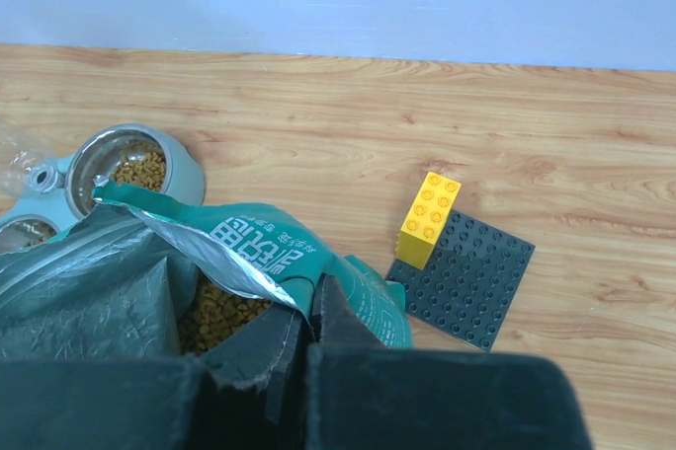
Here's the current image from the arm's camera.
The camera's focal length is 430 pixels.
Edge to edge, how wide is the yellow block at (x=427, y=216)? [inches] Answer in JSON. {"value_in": 1.3}
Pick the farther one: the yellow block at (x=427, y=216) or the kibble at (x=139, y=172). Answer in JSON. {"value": "kibble"}
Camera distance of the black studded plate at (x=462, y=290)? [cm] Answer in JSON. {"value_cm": 45.3}
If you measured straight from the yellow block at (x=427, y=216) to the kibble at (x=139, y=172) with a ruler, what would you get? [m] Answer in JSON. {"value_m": 0.359}
